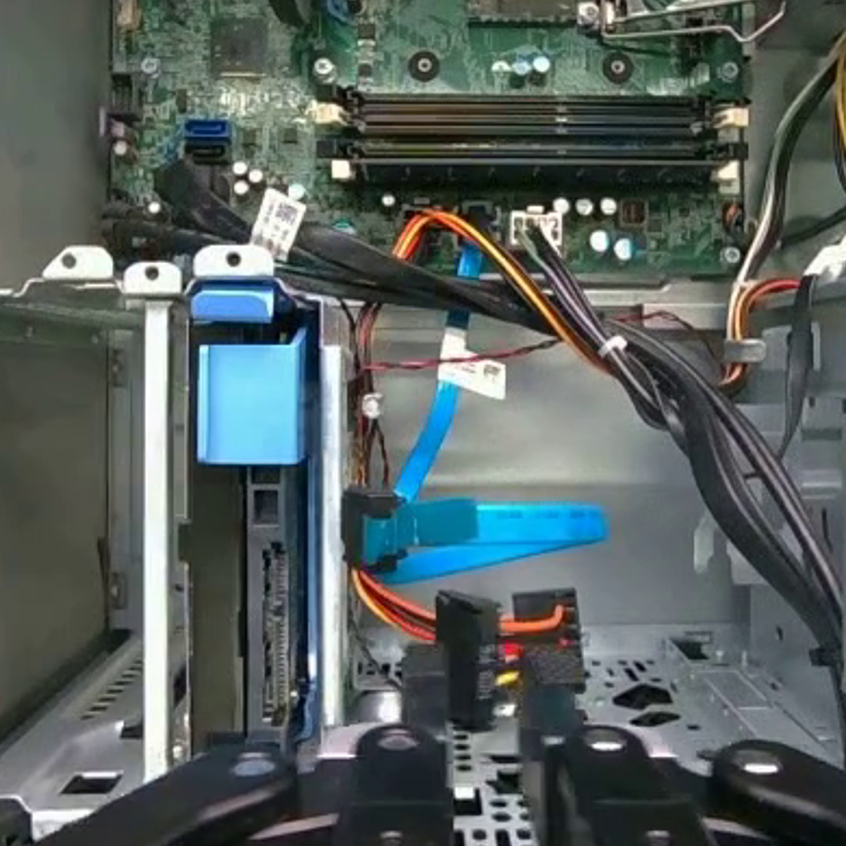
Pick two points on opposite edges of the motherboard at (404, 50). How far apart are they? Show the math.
Real span ~ 24.3 cm
Endpoints: (116, 50), (745, 50)
Span in the image = 745 - 116 = 629 px
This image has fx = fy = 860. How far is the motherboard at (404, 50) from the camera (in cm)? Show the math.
Depth = focal length * real span / span in the image = 860 * 24.3 / 629 = 33.2 cm
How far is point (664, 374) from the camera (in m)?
0.274
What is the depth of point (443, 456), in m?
0.347
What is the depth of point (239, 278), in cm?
19.0
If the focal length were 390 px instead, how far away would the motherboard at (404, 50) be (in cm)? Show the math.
Depth = focal length * real span / span in the image = 390 * 24.3 / 629 = 15.1 cm
